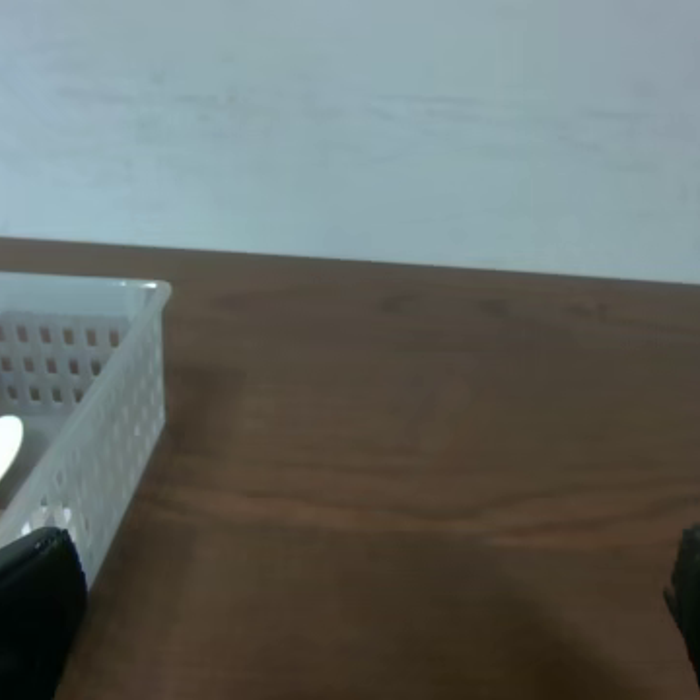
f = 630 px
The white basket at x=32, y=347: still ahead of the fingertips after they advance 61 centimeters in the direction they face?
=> no
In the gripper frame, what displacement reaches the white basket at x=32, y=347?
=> Go 191 millimeters left, 77 millimeters down and 251 millimeters forward.
